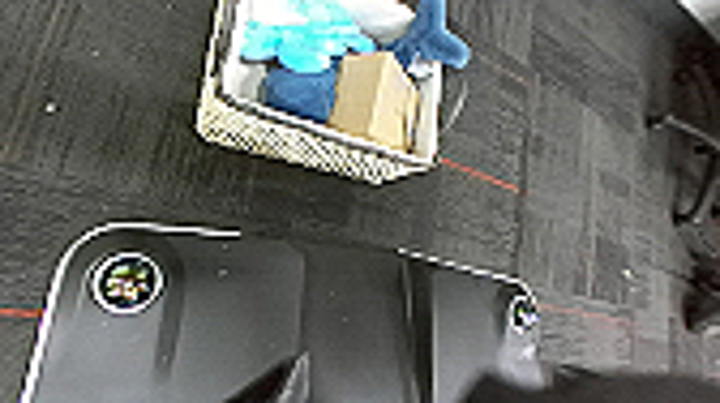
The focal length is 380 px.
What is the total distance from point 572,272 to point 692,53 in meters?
1.396

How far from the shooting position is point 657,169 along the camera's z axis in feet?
4.894

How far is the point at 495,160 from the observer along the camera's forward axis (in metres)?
1.027

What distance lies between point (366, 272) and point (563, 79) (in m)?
1.071

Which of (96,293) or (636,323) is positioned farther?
(636,323)

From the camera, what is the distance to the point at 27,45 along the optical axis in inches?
21.41

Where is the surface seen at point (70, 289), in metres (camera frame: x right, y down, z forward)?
(-0.242, 0.066, 0.325)

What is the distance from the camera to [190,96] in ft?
2.137

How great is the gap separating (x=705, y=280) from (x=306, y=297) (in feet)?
6.169

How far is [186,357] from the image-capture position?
14.40 inches

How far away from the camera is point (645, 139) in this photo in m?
1.460

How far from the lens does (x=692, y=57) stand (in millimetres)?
1719

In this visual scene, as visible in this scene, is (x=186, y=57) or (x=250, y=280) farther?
(x=186, y=57)

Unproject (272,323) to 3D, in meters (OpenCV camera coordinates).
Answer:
(-0.090, 0.121, 0.416)

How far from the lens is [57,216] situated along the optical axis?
0.546 meters

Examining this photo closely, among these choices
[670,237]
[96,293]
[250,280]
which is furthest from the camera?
[670,237]

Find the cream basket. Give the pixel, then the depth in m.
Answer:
(315, 139), 0.598 m

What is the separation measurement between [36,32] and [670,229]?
6.488 feet
